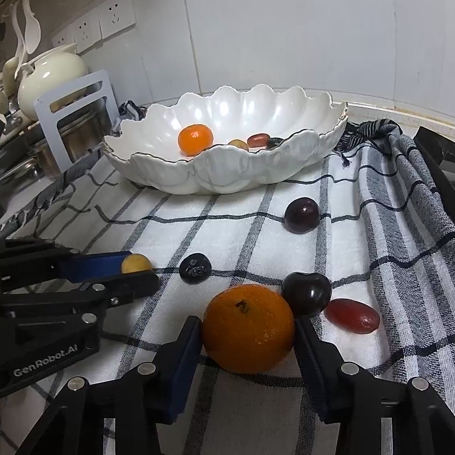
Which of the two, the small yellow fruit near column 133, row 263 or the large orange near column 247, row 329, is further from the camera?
Probably the small yellow fruit.
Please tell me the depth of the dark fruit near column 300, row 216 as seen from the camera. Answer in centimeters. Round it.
The camera is 18 cm from the dark fruit near column 300, row 216.
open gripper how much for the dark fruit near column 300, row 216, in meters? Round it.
0.03 m, roughly.
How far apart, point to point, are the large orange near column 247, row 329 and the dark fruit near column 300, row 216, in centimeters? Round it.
Looks like 11 cm.
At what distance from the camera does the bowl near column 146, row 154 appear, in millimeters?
About 161 mm from the camera.
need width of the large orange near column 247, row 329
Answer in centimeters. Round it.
About 4 cm, judging by the image.
